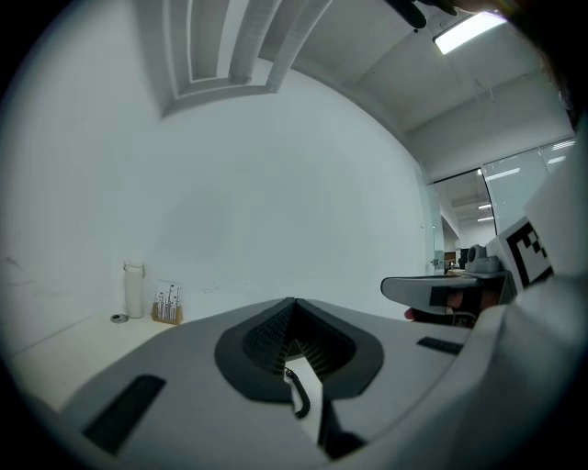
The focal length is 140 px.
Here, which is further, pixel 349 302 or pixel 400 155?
pixel 400 155

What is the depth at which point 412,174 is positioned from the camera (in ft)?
4.170

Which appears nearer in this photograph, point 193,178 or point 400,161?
point 193,178

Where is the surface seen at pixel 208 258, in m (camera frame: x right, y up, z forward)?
(-0.300, -0.089, 0.436)

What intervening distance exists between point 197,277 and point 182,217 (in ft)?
0.721

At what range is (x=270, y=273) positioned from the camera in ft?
1.702

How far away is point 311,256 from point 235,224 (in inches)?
13.41

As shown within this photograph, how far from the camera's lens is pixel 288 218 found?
573 mm

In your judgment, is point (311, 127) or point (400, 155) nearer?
point (311, 127)

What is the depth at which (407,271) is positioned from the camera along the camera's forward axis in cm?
94.0

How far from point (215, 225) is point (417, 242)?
1607mm

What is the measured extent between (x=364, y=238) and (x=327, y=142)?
60.6 centimetres

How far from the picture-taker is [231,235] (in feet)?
1.569

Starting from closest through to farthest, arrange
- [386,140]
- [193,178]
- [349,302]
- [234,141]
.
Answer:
[193,178] → [234,141] → [349,302] → [386,140]

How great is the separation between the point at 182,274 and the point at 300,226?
49.2 centimetres

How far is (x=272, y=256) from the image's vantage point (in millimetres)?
529

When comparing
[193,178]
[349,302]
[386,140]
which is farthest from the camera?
[386,140]

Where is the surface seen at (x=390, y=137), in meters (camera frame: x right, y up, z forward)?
(1.062, 1.063, 1.167)

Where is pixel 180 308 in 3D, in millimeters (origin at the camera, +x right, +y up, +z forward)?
(-398, -267, 370)

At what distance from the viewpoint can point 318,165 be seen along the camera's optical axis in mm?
676

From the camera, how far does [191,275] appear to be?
0.405 metres

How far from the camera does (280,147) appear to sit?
0.598 metres

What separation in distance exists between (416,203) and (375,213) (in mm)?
895
